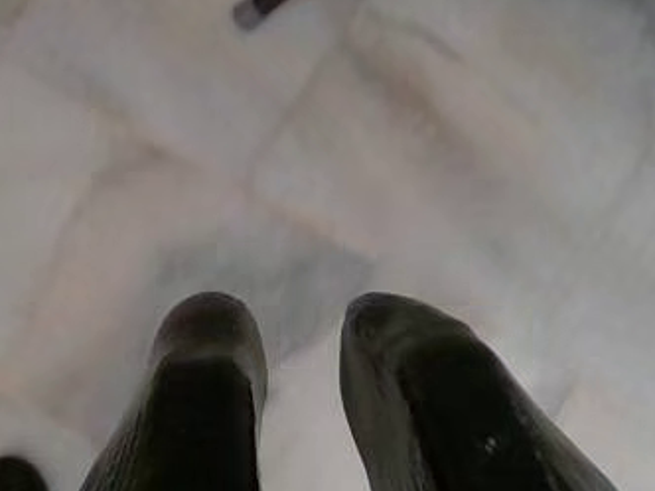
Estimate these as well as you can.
[request] Tell me how far into the scene the point at (123, 190) sits, measured from the camera. Use a full sentence.
[reply] In camera coordinates, the point at (123, 190) has a depth of 0.685m.
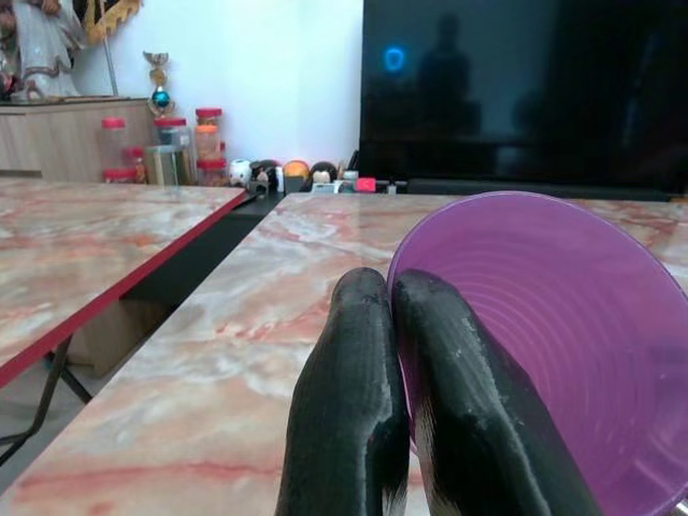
[request] Tell me how far into the scene the point at (91, 218) sits, measured from the camera. Use a full sentence.
[reply] In camera coordinates, the point at (91, 218) has a depth of 0.747m.
